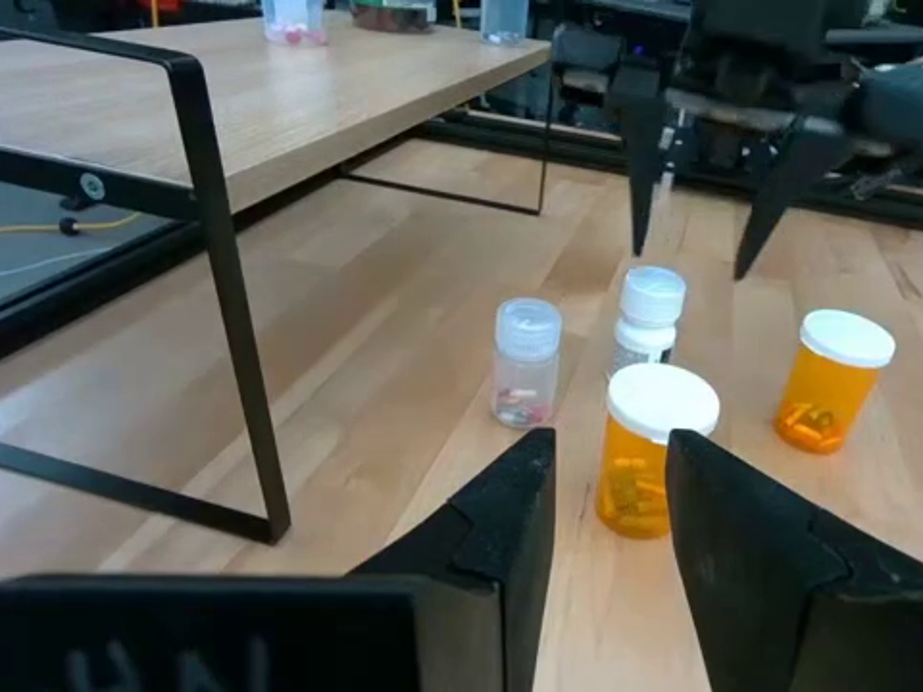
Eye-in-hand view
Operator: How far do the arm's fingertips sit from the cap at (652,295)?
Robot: Approximately 8.6 in.
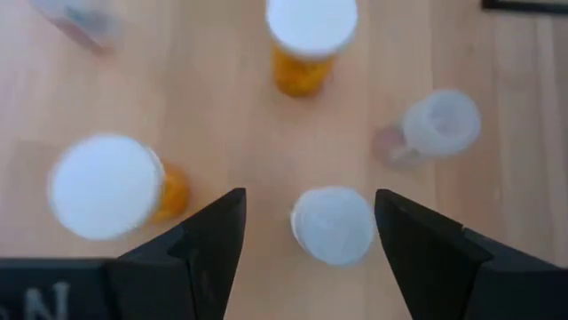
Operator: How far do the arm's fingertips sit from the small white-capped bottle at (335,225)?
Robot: Approximately 0.7 in.
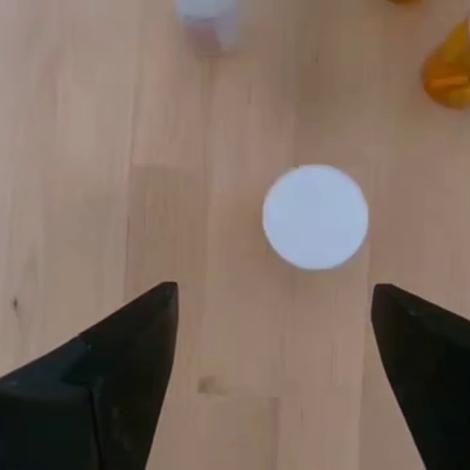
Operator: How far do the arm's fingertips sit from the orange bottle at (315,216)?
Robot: Approximately 3.0 in.
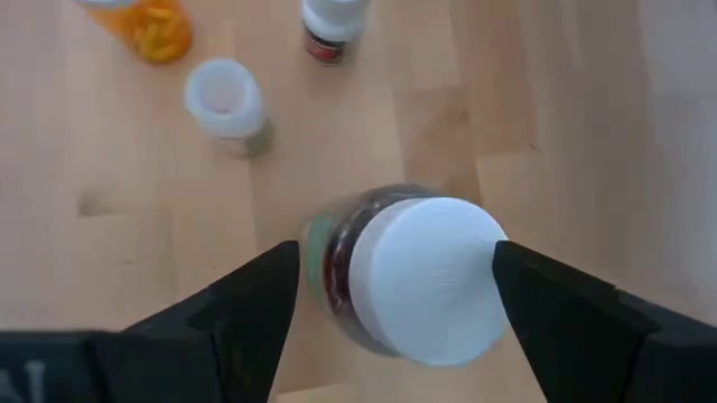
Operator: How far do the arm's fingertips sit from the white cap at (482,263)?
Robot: Approximately 1.0 in.
